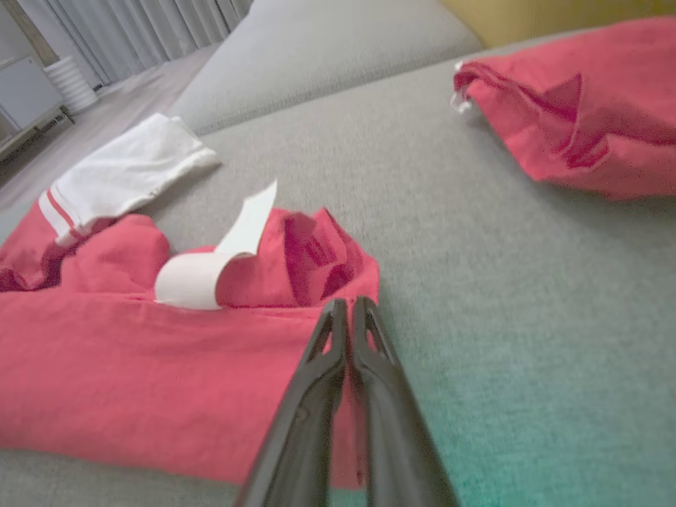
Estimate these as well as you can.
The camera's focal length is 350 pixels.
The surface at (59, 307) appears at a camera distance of 6 in.
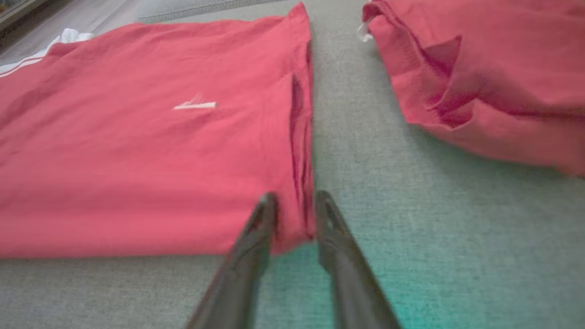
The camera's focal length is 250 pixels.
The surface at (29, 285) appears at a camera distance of 5 in.
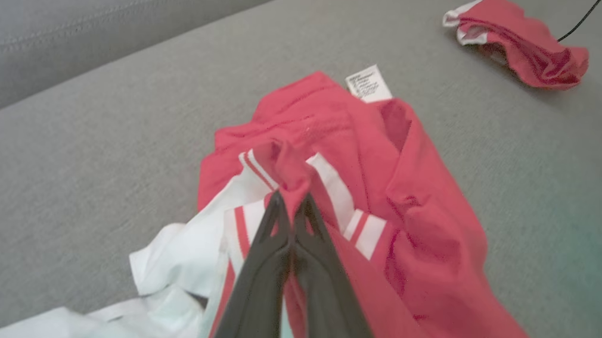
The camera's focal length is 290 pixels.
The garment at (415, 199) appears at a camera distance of 6 in.
